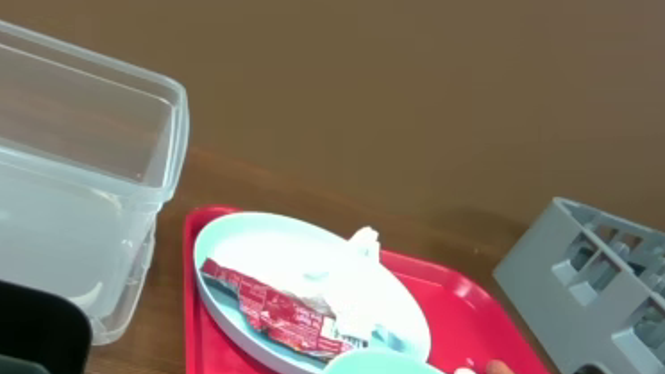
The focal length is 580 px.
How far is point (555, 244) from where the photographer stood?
0.578 m

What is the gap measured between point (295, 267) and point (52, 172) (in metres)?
0.238

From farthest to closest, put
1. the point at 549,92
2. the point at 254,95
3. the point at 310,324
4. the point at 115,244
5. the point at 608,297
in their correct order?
the point at 549,92 → the point at 254,95 → the point at 608,297 → the point at 310,324 → the point at 115,244

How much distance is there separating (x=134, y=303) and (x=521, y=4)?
1.510ft

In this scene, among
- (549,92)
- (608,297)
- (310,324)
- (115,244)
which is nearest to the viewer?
(115,244)

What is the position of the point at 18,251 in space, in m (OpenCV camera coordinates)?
(-0.171, 0.035, 0.293)

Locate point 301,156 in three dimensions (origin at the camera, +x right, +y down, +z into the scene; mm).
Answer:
(-36, -32, 628)

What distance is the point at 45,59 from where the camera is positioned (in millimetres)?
397

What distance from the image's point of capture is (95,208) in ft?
0.909

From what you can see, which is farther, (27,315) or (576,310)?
(576,310)

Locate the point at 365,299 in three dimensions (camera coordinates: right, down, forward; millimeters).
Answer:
(24, 89, 463)

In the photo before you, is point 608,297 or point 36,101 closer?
point 36,101

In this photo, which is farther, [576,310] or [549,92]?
[549,92]

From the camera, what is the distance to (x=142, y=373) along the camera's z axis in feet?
1.010

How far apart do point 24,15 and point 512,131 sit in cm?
50.7

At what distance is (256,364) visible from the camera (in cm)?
35.3

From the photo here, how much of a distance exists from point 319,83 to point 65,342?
39.0 centimetres

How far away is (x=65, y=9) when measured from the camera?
0.518 metres

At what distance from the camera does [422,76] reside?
0.611 meters

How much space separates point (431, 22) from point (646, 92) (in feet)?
0.819

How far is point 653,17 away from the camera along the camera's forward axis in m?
0.626

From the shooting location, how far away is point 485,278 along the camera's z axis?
0.623 metres

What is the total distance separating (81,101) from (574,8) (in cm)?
47.0
